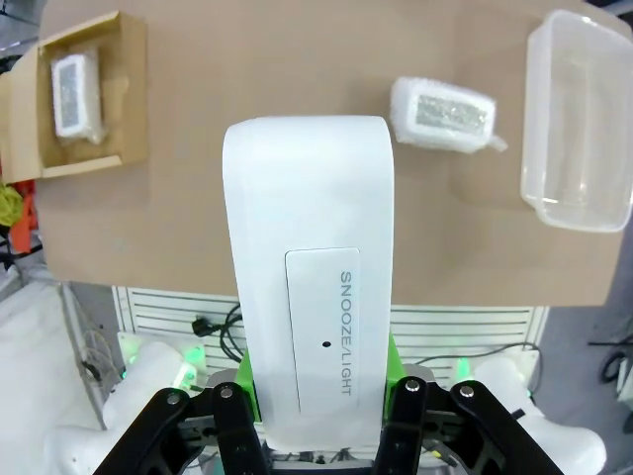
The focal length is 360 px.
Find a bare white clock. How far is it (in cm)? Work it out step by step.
Position in the image: (308, 246)
Edge pixels: (236, 285), (390, 282)
Apparent span = sqrt((390 - 236)**2 + (285 - 282)**2) = 154 px
Real span ~ 4.3 cm
Distance = focal length * real span / apparent span = 360 * 4.3 / 154 = 10.1 cm
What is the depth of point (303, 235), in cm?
9.2
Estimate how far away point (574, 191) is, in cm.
52.9
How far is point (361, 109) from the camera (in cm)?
51.6
